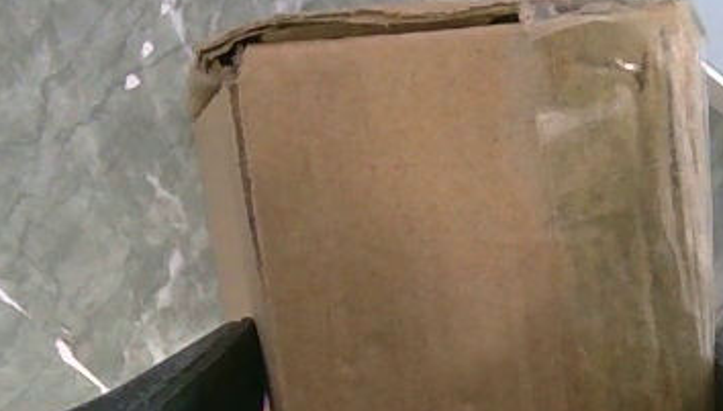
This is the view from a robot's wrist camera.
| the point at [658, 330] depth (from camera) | 112 millimeters. |
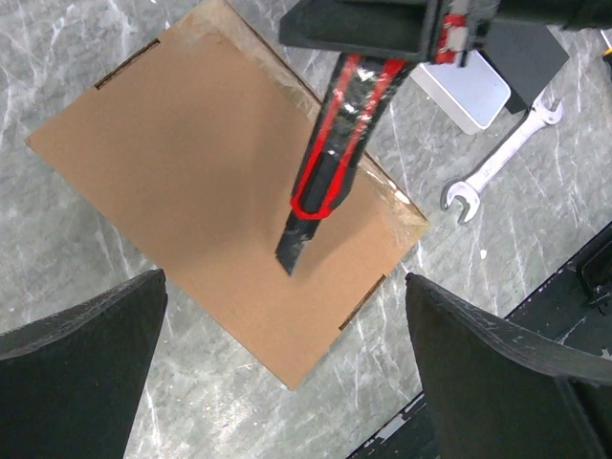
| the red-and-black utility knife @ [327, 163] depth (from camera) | 236 millimeters. |
